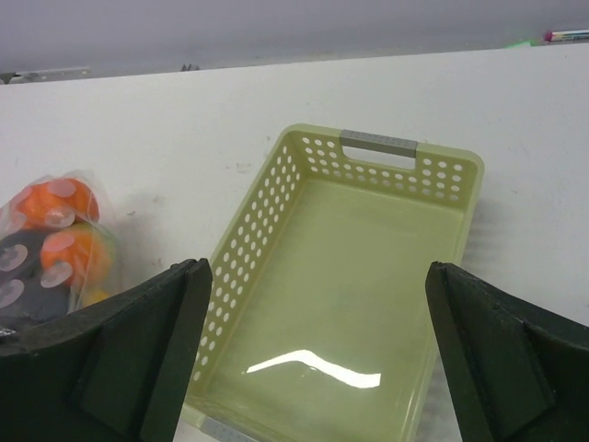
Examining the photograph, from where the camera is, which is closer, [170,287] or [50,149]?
[170,287]

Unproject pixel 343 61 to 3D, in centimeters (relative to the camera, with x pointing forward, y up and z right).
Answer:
(60.4, 24.4, 7.6)

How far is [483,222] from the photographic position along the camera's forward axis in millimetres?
408

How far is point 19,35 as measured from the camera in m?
0.753

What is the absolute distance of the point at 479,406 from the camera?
0.324 feet

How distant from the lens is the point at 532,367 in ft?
0.240

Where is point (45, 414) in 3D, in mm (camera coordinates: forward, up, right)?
(66, -31, -39)

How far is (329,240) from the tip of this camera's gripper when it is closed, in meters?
0.296

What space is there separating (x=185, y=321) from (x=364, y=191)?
0.356 metres

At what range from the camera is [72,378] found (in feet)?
0.236

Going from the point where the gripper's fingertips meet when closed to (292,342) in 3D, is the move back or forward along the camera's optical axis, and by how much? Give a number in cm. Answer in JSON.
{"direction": "forward", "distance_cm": 24.6}

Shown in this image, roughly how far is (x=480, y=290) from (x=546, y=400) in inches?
1.50

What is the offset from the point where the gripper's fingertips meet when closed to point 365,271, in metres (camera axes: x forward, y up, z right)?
(0.264, -0.034, 0.066)

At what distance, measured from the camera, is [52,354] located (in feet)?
0.221

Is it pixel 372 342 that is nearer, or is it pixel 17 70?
pixel 372 342

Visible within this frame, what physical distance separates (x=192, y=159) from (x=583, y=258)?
0.484m

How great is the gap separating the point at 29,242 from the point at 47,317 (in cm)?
8.4

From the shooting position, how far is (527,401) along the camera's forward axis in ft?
0.246

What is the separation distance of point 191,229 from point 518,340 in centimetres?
46.0

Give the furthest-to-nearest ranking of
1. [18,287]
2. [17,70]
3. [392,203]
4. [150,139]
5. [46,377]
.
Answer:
[17,70] > [150,139] > [392,203] > [18,287] > [46,377]

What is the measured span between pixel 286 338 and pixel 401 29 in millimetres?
480

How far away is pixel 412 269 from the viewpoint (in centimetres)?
40.0

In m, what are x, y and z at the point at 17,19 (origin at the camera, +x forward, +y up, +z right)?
(0.719, 0.346, -0.476)

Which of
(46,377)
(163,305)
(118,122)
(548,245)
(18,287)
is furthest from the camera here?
(118,122)

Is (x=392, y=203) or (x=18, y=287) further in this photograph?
(x=392, y=203)

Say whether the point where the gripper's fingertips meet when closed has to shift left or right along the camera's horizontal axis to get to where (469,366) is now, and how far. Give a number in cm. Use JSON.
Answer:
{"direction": "right", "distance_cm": 3.9}

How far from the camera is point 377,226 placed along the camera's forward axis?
0.436m
